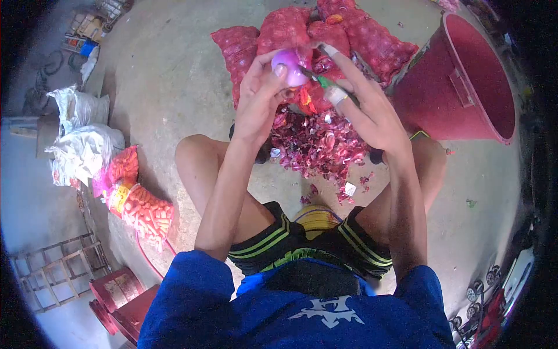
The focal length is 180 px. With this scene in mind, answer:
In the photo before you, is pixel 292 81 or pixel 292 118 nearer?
pixel 292 81

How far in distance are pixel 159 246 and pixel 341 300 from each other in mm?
1059

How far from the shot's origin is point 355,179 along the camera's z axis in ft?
2.473

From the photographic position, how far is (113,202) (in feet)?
2.403

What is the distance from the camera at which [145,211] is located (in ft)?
2.693

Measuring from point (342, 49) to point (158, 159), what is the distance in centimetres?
118.2

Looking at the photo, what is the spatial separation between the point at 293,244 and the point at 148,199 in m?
0.876

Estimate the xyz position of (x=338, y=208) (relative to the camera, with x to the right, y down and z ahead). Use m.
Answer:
(0.303, 0.152, 0.777)

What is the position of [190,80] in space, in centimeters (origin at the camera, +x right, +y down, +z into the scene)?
(-48.8, -56.3, 88.1)

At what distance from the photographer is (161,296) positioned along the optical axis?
0.658ft

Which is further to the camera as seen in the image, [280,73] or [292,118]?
[292,118]

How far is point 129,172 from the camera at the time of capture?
0.859 meters

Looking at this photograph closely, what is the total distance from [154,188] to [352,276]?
118.3 cm

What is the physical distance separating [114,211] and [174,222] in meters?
0.430

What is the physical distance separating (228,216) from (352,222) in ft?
1.007

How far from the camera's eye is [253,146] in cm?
28.4

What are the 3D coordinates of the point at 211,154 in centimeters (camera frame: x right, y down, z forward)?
(-11.7, -3.9, 33.0)

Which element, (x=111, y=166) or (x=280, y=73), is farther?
(x=111, y=166)

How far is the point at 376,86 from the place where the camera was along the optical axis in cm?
18.9

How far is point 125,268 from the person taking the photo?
119.0 centimetres

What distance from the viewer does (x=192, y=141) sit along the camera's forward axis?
34.2 centimetres
